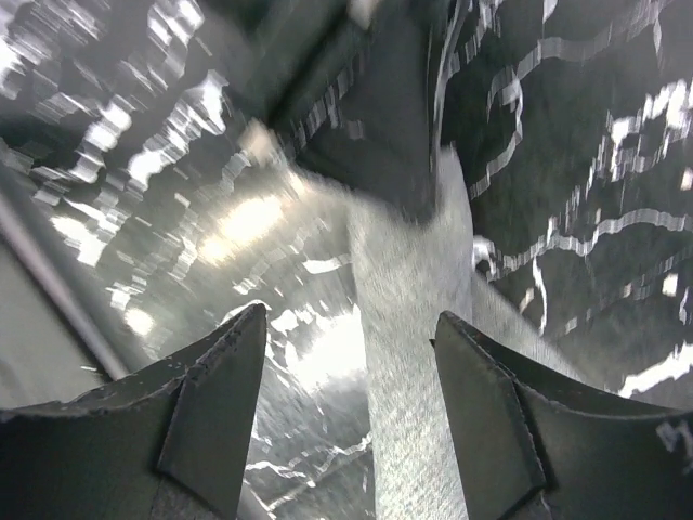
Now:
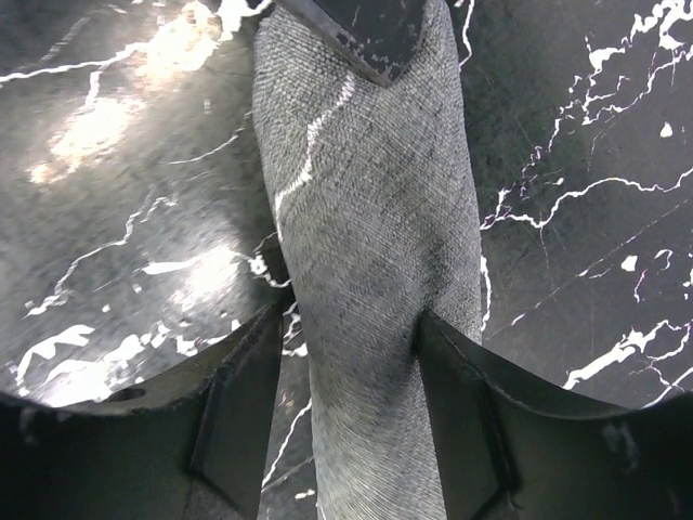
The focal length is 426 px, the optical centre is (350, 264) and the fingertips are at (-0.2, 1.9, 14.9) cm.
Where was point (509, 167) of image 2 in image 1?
[555, 209]
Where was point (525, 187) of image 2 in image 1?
[569, 226]
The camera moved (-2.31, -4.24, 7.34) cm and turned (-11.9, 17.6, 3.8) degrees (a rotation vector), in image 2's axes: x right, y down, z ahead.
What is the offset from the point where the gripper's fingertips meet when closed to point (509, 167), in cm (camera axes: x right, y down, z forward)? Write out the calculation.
Match in image 1: (555, 209)
Lens distortion: small
With the camera's turn undone = (555, 209) rotated by (11.9, -17.6, -3.8) degrees = (410, 115)
Shift in x = 410 - 509 = -99 px
Pixels from centre = 410 - 350 = 60 px
Depth = (focal length * move right - pixels from centre * move ahead) / shift = (426 * (-2.31) - 60 * 7.34) / (-99) = (-984.06 - 440.4) / (-99) = -1424.46 / (-99) = 14.4 cm
Right of the camera = (x - centre x) * depth / focal length = (509 - 350) * 14.4 / 426 = 5.4 cm
Down from the camera = (y - centre y) * depth / focal length = (167 - 264) * 14.4 / 426 = -3.3 cm
From the fingertips = (right, down, depth) - fingertips = (5.4, -3.3, 14.4) - (-0.2, 1.9, 14.9) = (5.6, -5.2, -0.5) cm
Would the fingertips close on that exact spot? no
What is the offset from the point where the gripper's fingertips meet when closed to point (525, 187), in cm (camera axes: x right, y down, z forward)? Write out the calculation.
Match in image 1: (569, 226)
Lens distortion: small
With the camera's turn undone = (569, 226) rotated by (11.9, -17.6, -3.8) degrees = (422, 132)
Shift in x = 422 - 525 = -103 px
Pixels from centre = 422 - 350 = 72 px
Depth = (focal length * move right - pixels from centre * move ahead) / shift = (426 * (-2.31) - 72 * 7.34) / (-103) = (-984.06 - 528.48) / (-103) = -1512.54 / (-103) = 14.7 cm
Right of the camera = (x - centre x) * depth / focal length = (525 - 350) * 14.7 / 426 = 6.0 cm
Down from the camera = (y - centre y) * depth / focal length = (187 - 264) * 14.7 / 426 = -2.7 cm
From the fingertips = (right, down, depth) - fingertips = (6.0, -2.7, 14.7) - (-0.2, 1.9, 14.9) = (6.2, -4.6, -0.2) cm
Would the fingertips close on that exact spot? no
